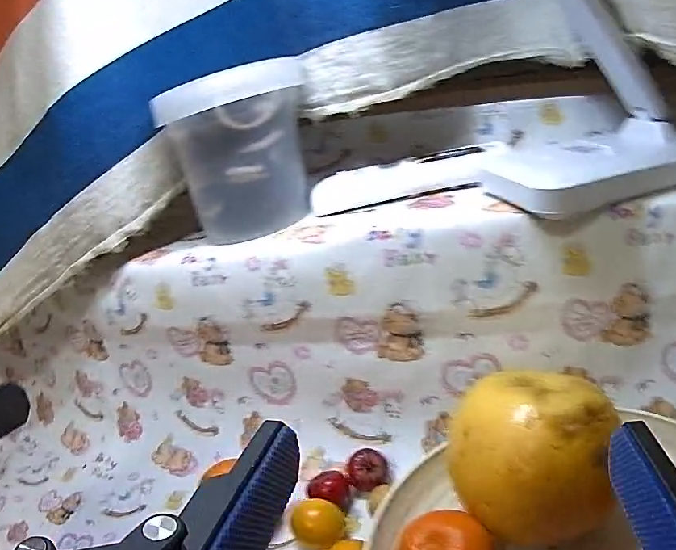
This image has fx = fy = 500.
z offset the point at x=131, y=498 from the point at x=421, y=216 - 4 cm.
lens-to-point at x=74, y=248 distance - 33 cm.
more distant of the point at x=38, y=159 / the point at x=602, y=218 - The point at x=38, y=159.
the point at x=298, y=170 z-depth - 33 cm.
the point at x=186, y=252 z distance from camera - 33 cm.
